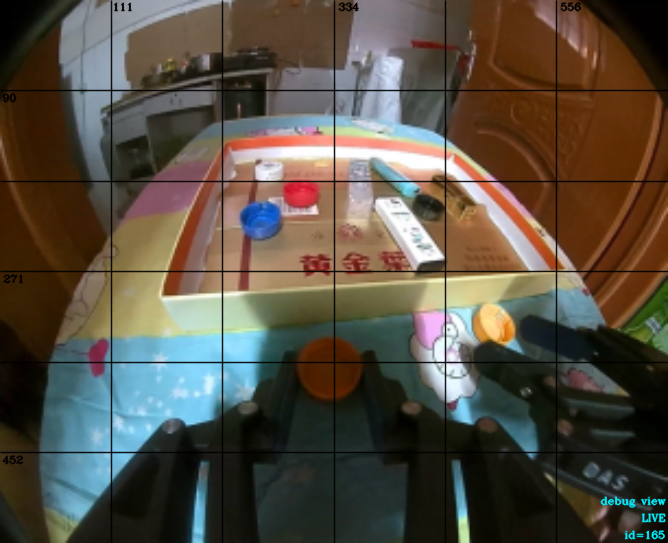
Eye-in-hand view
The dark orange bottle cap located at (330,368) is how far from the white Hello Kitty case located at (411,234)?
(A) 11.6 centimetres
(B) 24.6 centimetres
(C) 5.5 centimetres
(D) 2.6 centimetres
A
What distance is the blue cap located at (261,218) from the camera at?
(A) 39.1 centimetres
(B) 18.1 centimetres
B
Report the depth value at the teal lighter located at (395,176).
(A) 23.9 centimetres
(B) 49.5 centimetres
A
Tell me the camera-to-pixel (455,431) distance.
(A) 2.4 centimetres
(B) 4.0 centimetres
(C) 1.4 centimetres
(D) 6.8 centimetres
D
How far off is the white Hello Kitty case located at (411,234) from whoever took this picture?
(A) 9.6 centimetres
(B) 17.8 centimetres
B
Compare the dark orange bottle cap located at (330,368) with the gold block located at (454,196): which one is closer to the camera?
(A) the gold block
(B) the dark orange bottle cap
B
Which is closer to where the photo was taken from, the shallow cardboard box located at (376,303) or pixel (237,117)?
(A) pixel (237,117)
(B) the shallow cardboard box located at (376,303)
B
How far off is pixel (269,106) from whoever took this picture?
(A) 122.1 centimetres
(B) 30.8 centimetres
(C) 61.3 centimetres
A
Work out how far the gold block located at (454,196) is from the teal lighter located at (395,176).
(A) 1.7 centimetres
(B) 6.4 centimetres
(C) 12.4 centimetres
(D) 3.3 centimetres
B
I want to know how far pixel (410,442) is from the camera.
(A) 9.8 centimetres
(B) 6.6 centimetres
B
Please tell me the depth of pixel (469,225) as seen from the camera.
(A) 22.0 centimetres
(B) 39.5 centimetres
A
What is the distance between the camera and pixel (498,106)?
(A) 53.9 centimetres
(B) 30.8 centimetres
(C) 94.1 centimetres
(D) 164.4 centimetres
A
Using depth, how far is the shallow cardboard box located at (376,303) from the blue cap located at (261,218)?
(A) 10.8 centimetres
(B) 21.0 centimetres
A
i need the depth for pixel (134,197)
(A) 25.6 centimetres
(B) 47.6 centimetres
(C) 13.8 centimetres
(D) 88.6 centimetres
D
